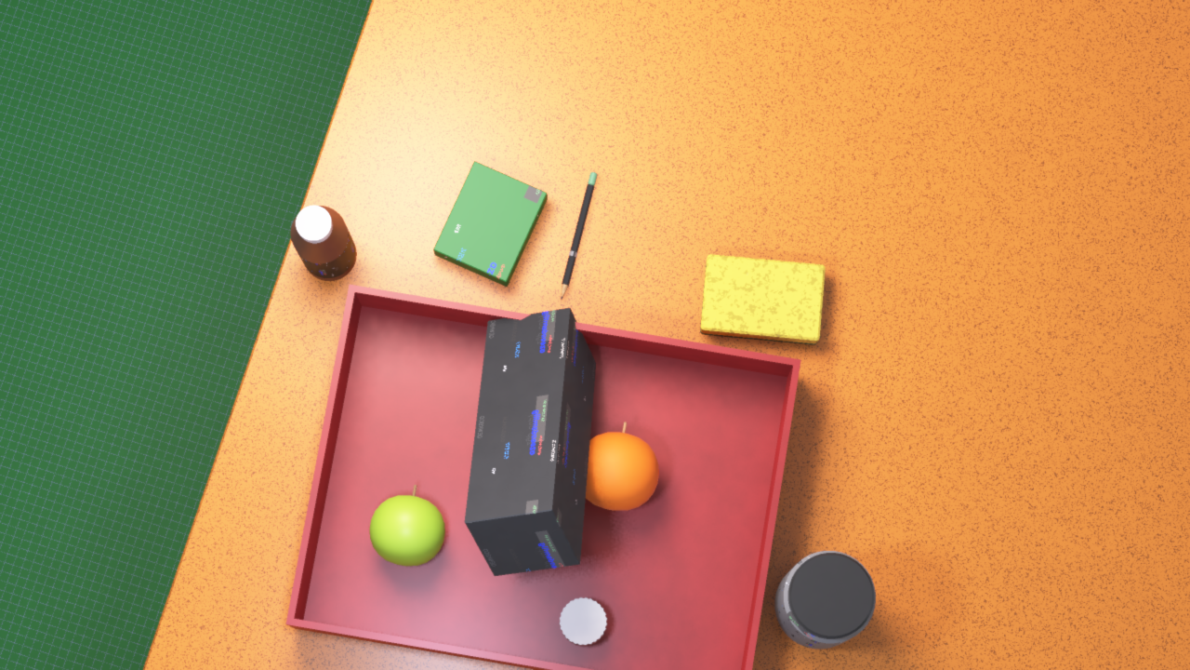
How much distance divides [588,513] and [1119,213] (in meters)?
0.55

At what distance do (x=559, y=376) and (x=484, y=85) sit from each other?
32.1 centimetres

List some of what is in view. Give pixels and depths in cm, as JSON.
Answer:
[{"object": "sponge", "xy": [762, 300], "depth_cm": 238.4}, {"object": "pencil", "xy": [578, 233], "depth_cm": 241.6}]

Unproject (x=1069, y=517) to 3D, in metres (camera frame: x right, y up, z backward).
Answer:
(0.423, -0.163, -2.381)

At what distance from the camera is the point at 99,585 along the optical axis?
3.15 metres

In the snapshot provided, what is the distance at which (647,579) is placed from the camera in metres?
2.37

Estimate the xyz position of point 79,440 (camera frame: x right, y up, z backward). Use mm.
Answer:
(-613, -126, -3181)

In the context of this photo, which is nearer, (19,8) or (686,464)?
(686,464)

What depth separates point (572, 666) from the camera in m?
2.29

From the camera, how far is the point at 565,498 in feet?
7.29

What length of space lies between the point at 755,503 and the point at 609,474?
150mm

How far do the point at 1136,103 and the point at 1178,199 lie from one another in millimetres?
96

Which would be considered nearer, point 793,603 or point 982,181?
point 793,603

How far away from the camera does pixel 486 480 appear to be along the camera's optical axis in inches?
87.42

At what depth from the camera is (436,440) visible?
2.39 m

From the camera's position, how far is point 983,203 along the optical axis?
7.963ft

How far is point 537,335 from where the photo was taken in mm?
2315

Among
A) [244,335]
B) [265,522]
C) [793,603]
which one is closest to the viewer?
[793,603]
